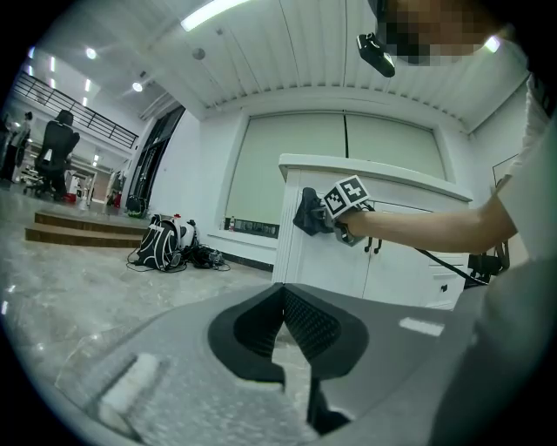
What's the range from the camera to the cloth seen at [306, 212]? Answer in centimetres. ~42.1 cm
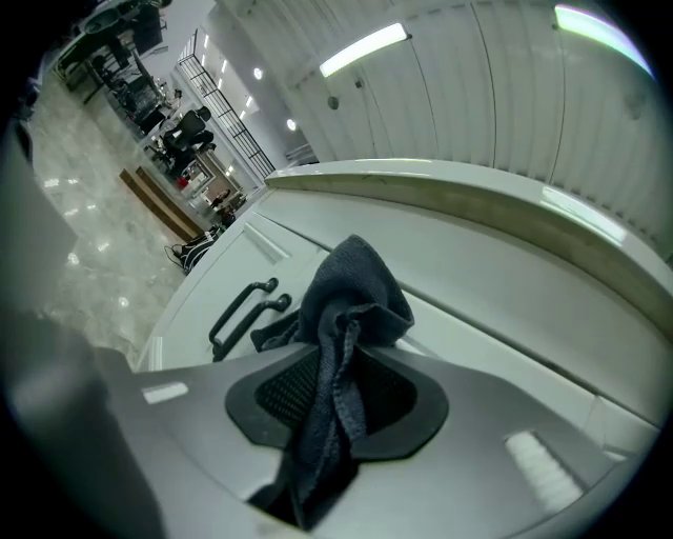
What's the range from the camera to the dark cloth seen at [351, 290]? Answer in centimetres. ~10.4 cm
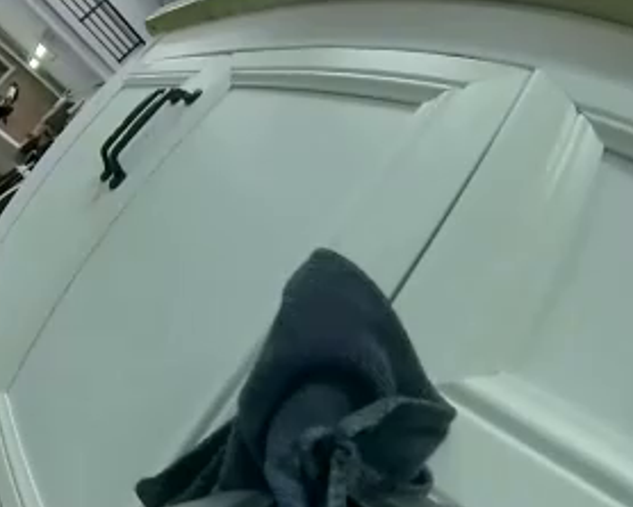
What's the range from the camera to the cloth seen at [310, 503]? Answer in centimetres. ~8.4 cm
